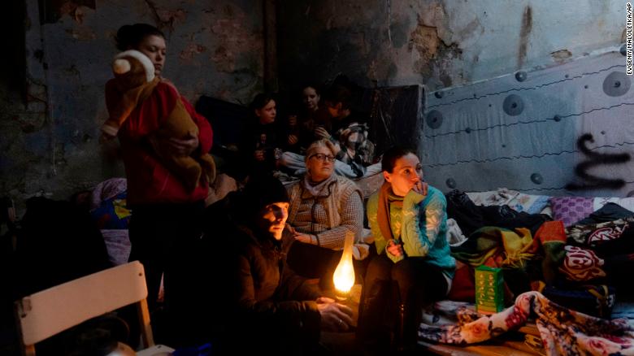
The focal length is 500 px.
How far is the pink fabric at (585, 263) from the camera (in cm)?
306.6
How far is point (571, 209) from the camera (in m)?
4.184
